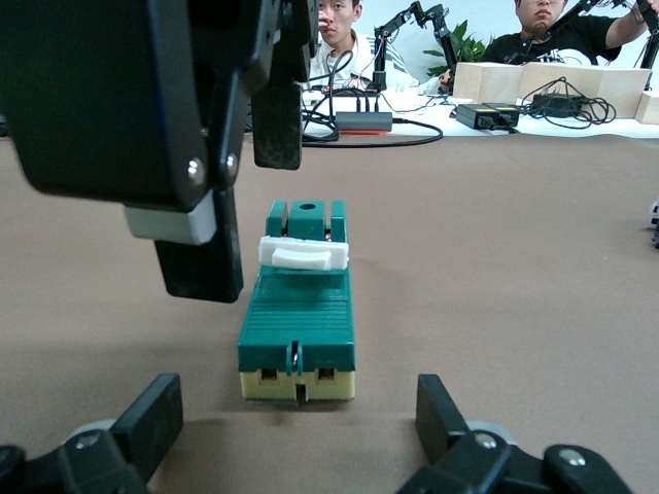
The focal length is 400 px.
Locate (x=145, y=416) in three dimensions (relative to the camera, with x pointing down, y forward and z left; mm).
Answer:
(51, 122, 57)

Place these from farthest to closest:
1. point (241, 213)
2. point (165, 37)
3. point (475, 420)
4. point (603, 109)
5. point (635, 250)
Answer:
point (603, 109) → point (241, 213) → point (635, 250) → point (475, 420) → point (165, 37)

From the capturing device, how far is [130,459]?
11.3cm

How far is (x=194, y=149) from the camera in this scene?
8.8 cm

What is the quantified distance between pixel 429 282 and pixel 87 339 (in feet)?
0.595

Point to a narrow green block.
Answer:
[299, 321]

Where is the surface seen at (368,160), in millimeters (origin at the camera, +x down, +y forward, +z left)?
(-112, 489, -43)

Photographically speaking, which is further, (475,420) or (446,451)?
(475,420)

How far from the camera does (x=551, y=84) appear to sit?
85.8cm

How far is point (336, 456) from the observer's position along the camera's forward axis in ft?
0.438

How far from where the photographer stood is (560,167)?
45.4 centimetres

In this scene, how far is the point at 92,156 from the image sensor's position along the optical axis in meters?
0.079

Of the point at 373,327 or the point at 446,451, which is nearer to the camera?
the point at 446,451

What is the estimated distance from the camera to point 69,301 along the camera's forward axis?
21.8 centimetres

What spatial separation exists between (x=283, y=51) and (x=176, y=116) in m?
0.104

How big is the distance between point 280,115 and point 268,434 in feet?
0.442

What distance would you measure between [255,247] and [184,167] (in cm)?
19.3

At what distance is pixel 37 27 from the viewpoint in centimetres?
6.9
